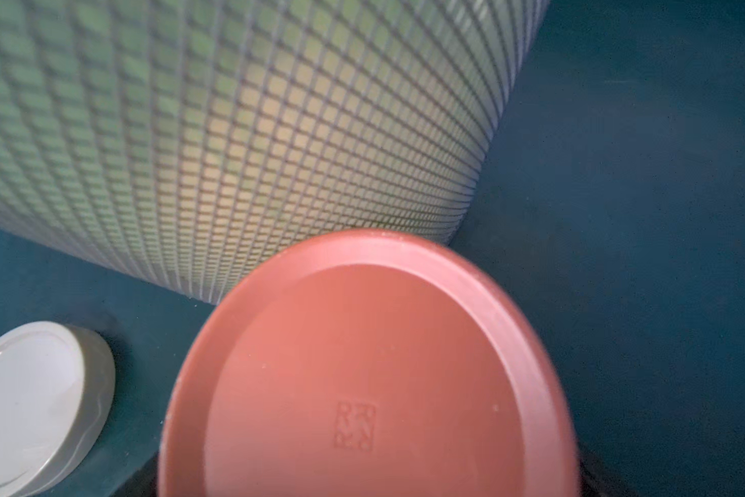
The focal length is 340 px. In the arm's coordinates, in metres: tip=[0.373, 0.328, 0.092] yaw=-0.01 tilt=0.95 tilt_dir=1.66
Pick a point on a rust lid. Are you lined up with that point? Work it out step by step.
Rust lid: pixel (369, 402)
Going straight down, the gripper lands at: (362, 437)
Offset right in the image ~ 0.006 m
Offset up in the image ~ 0.006 m
Image right, in the arm's axes = (cos(yaw), sin(yaw)) = (cos(-0.01), sin(-0.01)) = (1.000, -0.010)
Image up, in the arm's axes = (-sin(yaw), cos(yaw)) = (0.010, 1.000)
Move = offset right * image right + offset up * image up = 0.006 * (1.000, -0.010) + 0.006 * (0.010, 1.000) = (0.006, 0.006) m
Goal = tip + move = (0.373, 0.328) + (0.006, 0.006) = (0.379, 0.334) m
Length of the move = sqrt(0.006**2 + 0.006**2) = 0.008 m
Lined up (within 0.02 m)? 0.008 < 0.02, so yes
